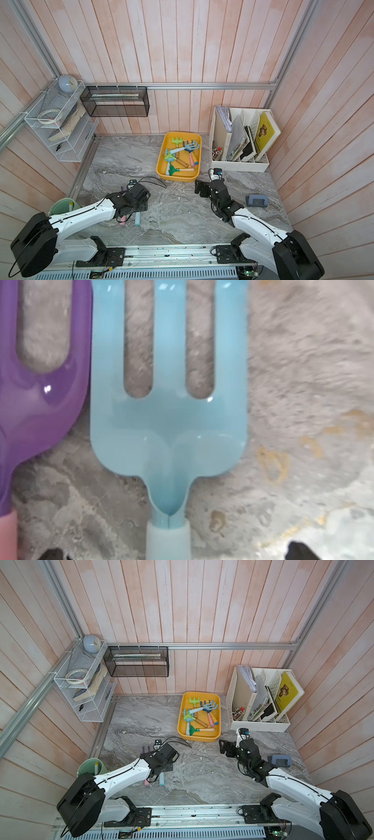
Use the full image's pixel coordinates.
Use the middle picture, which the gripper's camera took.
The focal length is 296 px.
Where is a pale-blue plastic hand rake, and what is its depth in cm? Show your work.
Position in the image: (166, 403)
Opposite edges: (90, 436), (247, 435)
Size in the image = √((247 - 90)² + (436 - 435)²) = 157 px
Physical size ≈ 6.5 cm
Distance = focal length × physical size / size in the image = 296 × 6.5 / 157 = 12.3 cm
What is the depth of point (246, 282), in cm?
12.3
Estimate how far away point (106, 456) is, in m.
0.122
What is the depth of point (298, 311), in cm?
12.6
